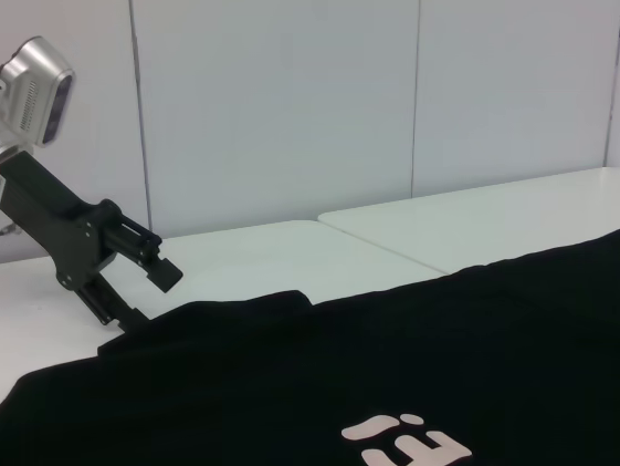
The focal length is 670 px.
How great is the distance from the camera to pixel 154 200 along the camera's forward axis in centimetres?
79.7

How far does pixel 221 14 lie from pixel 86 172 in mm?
237

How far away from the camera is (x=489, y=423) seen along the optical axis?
1.301ft

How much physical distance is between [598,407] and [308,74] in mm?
560

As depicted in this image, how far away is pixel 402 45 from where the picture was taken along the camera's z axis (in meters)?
0.902

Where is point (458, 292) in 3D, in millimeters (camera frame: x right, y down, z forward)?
(131, 53, 596)

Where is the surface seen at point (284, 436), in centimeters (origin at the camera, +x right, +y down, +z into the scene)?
(-1.4, 11.5, 38.0)

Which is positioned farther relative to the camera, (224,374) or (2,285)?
(2,285)

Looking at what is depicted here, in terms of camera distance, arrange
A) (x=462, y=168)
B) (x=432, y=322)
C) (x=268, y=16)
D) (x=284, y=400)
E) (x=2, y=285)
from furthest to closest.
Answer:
(x=462, y=168)
(x=268, y=16)
(x=2, y=285)
(x=432, y=322)
(x=284, y=400)

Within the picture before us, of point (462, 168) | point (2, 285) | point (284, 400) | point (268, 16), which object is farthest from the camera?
point (462, 168)

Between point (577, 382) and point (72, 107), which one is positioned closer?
point (577, 382)

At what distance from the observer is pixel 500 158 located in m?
1.050

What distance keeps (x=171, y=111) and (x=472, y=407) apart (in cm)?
51.2

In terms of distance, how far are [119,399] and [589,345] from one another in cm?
33.2

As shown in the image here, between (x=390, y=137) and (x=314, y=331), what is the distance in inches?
19.10

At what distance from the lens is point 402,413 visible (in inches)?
15.95

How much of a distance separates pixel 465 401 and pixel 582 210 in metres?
0.559

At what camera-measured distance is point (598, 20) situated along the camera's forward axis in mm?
1060

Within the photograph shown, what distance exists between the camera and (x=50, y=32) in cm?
69.4

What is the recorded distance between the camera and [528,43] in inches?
39.60

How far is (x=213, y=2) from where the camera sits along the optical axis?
0.765 m

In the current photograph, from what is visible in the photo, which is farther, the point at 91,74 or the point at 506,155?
the point at 506,155

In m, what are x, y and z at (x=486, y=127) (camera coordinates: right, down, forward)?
(0.266, -0.158, 1.016)
